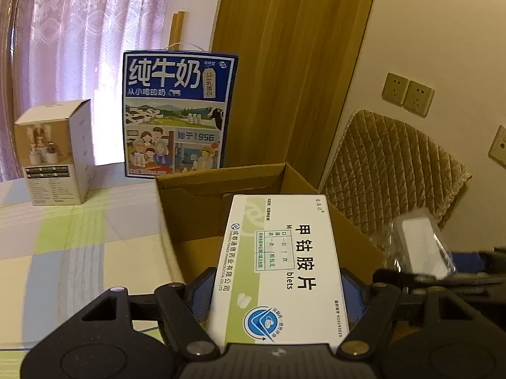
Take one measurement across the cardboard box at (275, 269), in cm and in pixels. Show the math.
True size ≈ 6.4 cm
Edge pixels: (217, 268), (339, 271)
Apparent size = sqrt((339 - 217)^2 + (271 - 268)^2) = 122 px
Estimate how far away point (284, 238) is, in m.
0.15
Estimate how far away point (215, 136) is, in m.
0.47
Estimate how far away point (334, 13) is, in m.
0.58
